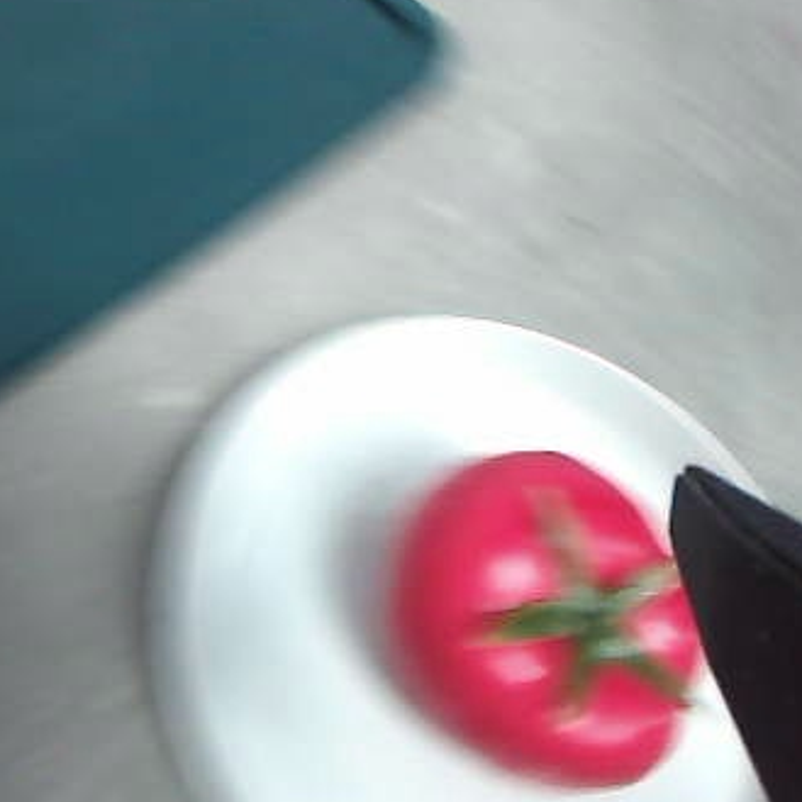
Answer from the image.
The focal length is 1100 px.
To bring the tomato at (544,627) and the gripper together by moving only the tomato at (544,627), which way should it go in the camera view: left or right?
[A] right [B] left

[B] left

Moving sideways at a steady speed, the tomato at (544,627) would exit the picture slowest by heading which way, right or left?
[A] right [B] left

[B] left

